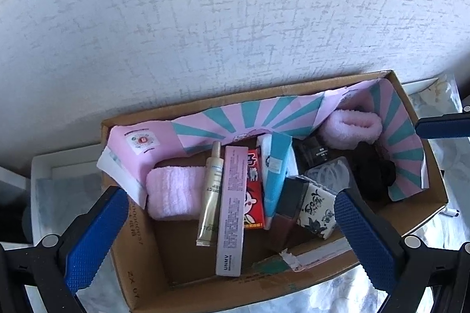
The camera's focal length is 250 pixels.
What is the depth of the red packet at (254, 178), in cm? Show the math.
Physical span ≈ 8.4 cm
Edge pixels: (254, 148), (254, 229)
Span in pixels = 229 - 148 = 81 px
Distance from the camera = focal length · physical span / span in pixels = 250 · 8.4 / 81 = 25.9 cm
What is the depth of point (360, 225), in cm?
8.3
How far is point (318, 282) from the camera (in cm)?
15.8
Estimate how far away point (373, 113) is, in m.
0.265
